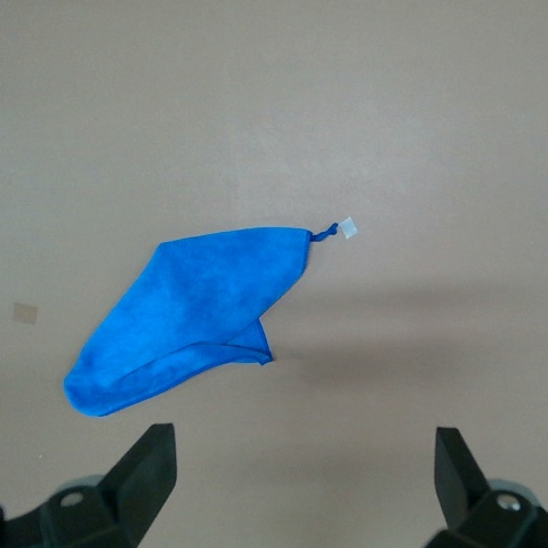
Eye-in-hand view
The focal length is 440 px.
the towel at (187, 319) along-axis offset from fingertips: 15 inches
the small white tag ahead of fingertips along the gripper's pointing direction: 15 inches
TCP lateral offset to the towel: left by 7 inches
Vertical gripper aim correction toward the small white tag (wrist cam): up
